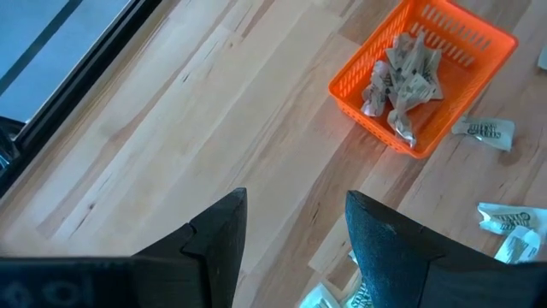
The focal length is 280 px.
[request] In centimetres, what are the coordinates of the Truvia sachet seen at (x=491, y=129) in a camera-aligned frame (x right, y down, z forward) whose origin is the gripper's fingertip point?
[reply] [22.4, -4.8, 18.8]
